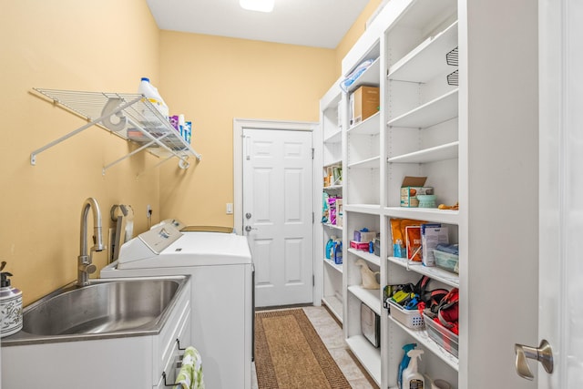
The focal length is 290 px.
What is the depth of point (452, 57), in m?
1.47
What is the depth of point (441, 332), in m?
1.41
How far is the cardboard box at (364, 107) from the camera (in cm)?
222.9
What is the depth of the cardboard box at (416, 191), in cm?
181.7
